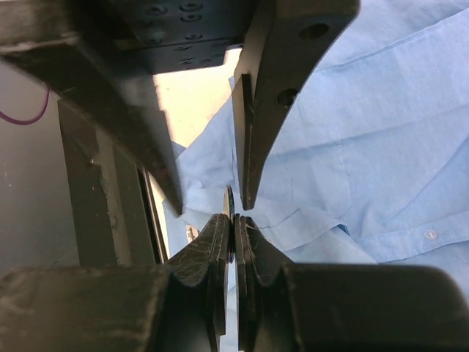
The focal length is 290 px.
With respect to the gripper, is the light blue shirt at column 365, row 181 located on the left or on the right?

Right.

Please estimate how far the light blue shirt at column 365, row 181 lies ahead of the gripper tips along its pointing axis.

12.5 cm.

